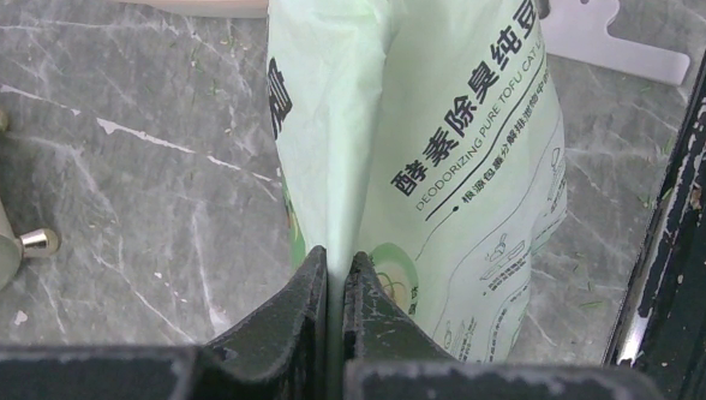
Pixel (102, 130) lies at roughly 444 mm from the camera.
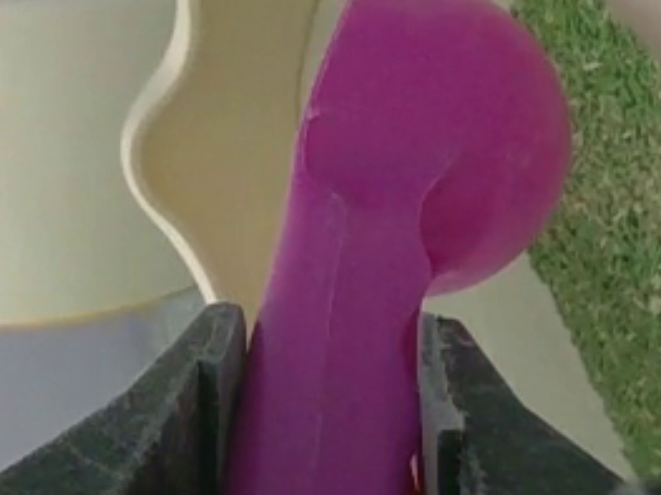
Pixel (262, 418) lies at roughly 125 mm from the camera.
